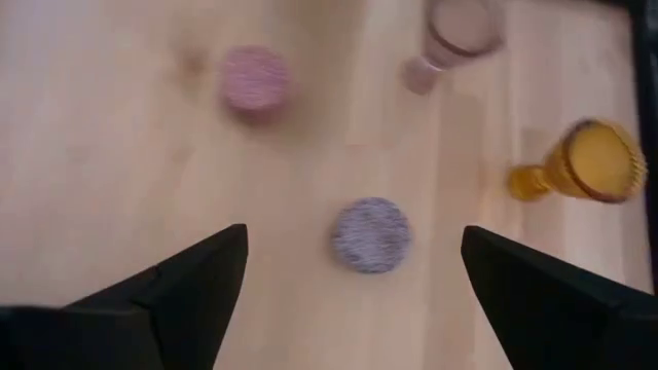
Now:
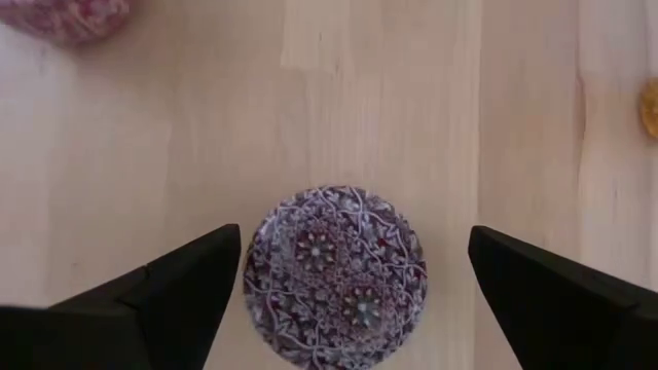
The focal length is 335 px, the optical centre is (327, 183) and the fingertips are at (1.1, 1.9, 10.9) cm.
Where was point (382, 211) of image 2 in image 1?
[394, 208]
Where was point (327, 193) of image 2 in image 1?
[371, 200]
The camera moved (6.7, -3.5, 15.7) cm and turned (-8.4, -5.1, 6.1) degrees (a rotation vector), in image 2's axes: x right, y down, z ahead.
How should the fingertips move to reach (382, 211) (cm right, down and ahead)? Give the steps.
In image 1: (394, 208)
Lens distortion: small
Corrected for the turn = (394, 208) rotated by (8.4, 5.1, -6.1) degrees = (425, 150)
Disparity in y = 150 - 211 = -61 px
Pixels from centre = 150 - 183 = -33 px
Depth = (focal length * move down - pixels from centre * move ahead) / disparity = (335 * (-3.5) - (-33) * 15.7) / (-61) = (-1172.5 - (-518.1)) / (-61) = -654.4 / (-61) = 10.7 cm
Right of the camera = (x - centre x) * depth / focal length = (382 - 327) * 10.7 / 335 = 1.8 cm
Down from the camera = (y - centre y) * depth / focal length = (211 - 183) * 10.7 / 335 = 0.9 cm
Offset = (right, down, depth) - fingertips = (1.8, 0.9, 10.7) - (1.1, 1.9, 10.9) = (0.7, -1.0, -0.2) cm
Between the fingers? yes
